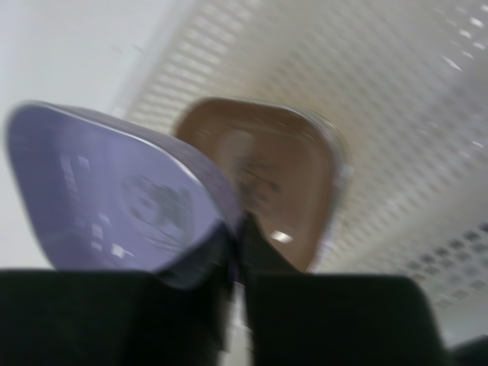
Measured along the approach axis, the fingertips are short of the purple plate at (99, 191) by 3 cm.
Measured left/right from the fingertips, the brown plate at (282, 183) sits 3 cm right.
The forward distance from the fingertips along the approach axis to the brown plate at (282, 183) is 8 cm.
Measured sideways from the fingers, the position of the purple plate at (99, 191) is 9 cm left.
